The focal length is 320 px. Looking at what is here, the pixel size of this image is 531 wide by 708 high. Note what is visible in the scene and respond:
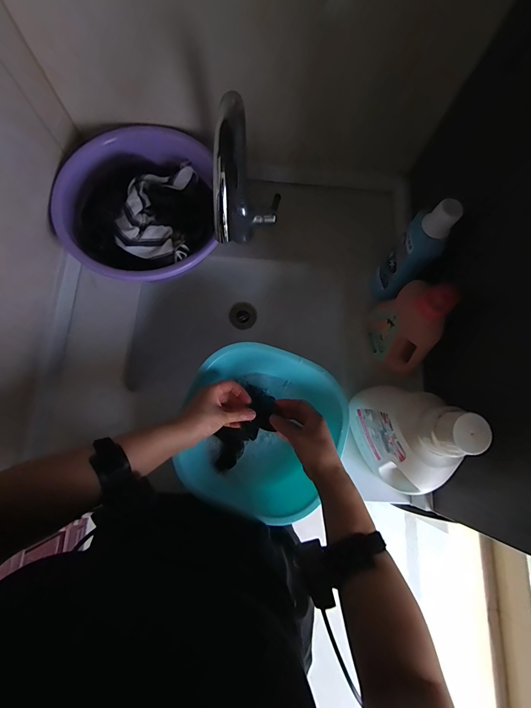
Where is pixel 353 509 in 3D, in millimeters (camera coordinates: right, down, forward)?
(110, 194, 404)

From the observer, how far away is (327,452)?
17.60 inches

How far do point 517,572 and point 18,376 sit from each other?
1.761 m

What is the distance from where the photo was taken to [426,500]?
58.0cm

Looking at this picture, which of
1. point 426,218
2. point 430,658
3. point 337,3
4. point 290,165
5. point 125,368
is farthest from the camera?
point 337,3

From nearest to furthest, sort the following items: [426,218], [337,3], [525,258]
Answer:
[525,258]
[426,218]
[337,3]

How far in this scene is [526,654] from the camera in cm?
119.3

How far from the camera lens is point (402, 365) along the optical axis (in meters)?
0.591

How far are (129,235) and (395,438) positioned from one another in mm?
565

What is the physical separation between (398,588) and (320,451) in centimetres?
16.9

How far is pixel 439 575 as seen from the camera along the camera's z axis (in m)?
1.450

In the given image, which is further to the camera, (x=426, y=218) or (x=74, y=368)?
(x=74, y=368)

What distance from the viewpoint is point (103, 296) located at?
0.693 metres

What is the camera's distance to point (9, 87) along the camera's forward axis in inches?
20.52

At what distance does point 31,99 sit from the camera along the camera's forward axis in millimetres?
559

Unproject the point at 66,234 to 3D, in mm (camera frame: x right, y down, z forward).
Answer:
(-378, -227, 615)

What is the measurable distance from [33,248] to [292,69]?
61.3cm

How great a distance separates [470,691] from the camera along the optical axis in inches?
50.11

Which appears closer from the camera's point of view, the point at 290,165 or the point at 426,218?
the point at 426,218

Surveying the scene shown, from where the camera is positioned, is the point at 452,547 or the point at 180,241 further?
the point at 452,547

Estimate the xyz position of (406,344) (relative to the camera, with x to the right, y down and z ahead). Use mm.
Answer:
(243, -16, 560)

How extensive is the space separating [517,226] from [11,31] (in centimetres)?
82.1

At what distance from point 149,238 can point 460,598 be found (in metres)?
1.752
